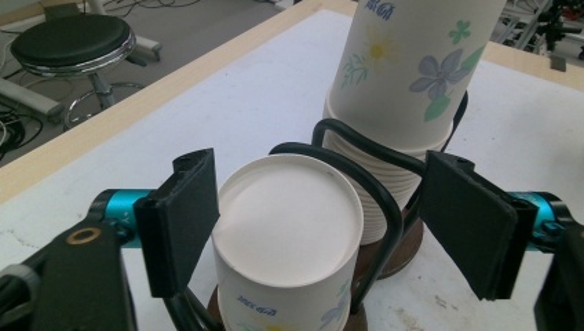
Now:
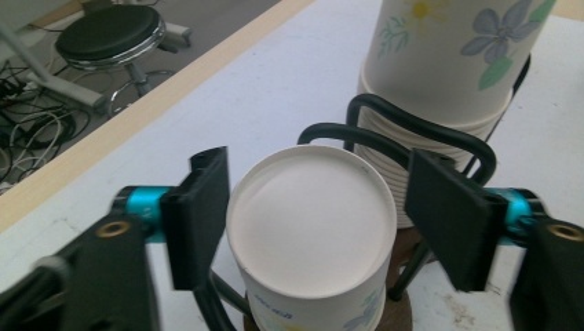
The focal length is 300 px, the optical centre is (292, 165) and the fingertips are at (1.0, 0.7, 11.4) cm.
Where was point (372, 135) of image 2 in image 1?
[335, 155]
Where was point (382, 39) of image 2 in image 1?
[345, 72]
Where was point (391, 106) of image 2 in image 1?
[352, 131]
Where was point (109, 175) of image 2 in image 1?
[67, 186]
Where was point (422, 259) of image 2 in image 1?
[373, 276]
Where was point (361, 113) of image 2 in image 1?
[325, 136]
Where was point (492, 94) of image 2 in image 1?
[435, 125]
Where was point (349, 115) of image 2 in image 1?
[314, 136]
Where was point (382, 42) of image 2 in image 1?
[345, 74]
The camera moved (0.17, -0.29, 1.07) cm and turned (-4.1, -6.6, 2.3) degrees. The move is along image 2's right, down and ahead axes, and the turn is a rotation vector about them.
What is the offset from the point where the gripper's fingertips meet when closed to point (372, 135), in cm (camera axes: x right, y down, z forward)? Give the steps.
Same point in image 1: (335, 155)
Lens distortion: small
Corrected for the turn = (335, 155) rotated by (4.1, 6.6, -2.3) degrees = (370, 130)
Disparity in y = 130 - 135 = -5 px, too small to triangulate
Depth by eye ≈ 13.1 cm
Right of the camera = (x - centre x) · depth / focal length = (372 - 292) · 13.1 / 300 = 3.5 cm
Down from the camera = (y - centre y) · depth / focal length = (135 - 165) · 13.1 / 300 = -1.3 cm
From the fingertips = (right, down, depth) - fingertips = (3.5, -1.3, 13.1) - (1.0, 0.7, 11.4) = (2.5, -2.0, 1.7) cm
Between the fingers? no
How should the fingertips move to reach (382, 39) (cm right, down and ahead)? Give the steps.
Same point in image 1: (345, 72)
Lens distortion: small
Corrected for the turn = (345, 72) rotated by (4.1, 6.6, -2.3) degrees = (379, 42)
Disparity in x = 379 - 382 = -3 px, too small to triangulate
Depth by eye ≈ 12.5 cm
Right of the camera = (x - centre x) · depth / focal length = (382 - 292) · 12.5 / 300 = 3.8 cm
Down from the camera = (y - centre y) · depth / focal length = (39 - 165) · 12.5 / 300 = -5.2 cm
From the fingertips = (right, down, depth) - fingertips = (3.8, -5.2, 12.5) - (1.0, 0.7, 11.4) = (2.8, -5.9, 1.1) cm
Between the fingers? no
